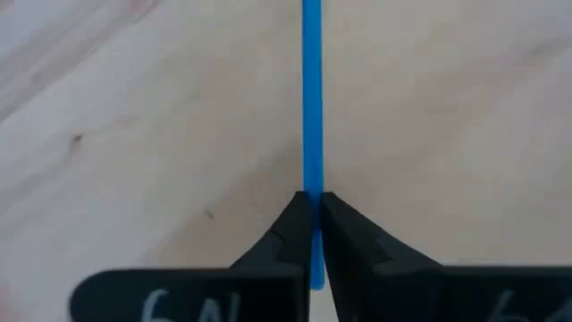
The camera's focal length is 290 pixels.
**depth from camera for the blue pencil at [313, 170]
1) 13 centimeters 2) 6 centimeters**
1

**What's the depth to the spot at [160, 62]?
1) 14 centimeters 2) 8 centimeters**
1

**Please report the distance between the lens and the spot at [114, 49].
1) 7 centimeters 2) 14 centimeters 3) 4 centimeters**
2

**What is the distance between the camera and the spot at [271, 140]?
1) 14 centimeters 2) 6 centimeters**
1

